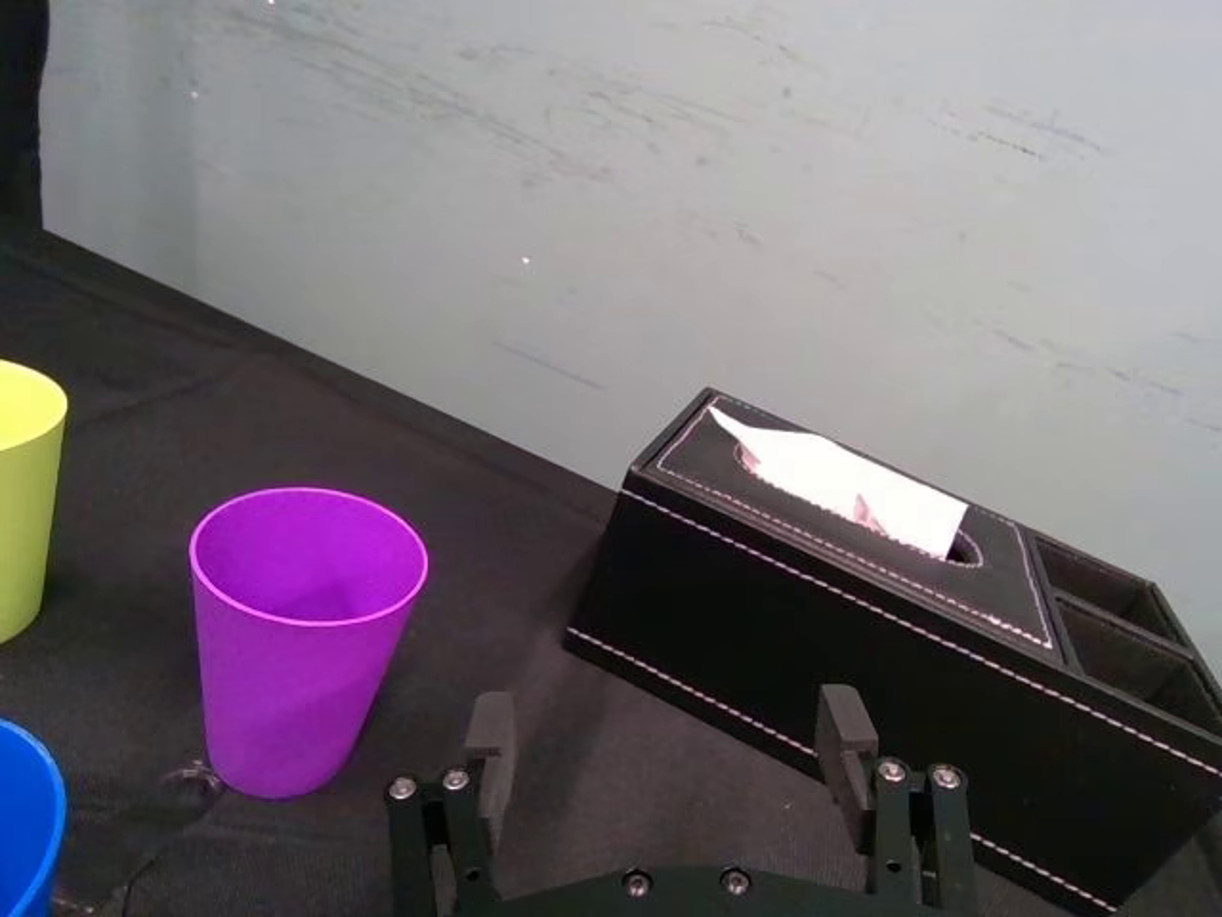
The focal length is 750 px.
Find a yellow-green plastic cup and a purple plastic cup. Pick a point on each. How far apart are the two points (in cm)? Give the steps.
Yellow-green plastic cup: pixel (31, 400), depth: about 24.4 cm
Purple plastic cup: pixel (308, 574), depth: about 24.9 cm
Gap across the image: about 10.6 cm
Depth gap = 24.9 - 24.4 = 0.5 cm
Distance = sqrt(gap across the image^2 + depth gap^2) = sqrt(10.6^2 + 0.5^2) = 10.6 cm
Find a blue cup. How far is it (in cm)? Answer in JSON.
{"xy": [31, 784], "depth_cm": 14.0}
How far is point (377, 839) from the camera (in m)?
0.23
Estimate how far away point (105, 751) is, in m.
0.23
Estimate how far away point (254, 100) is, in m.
0.75
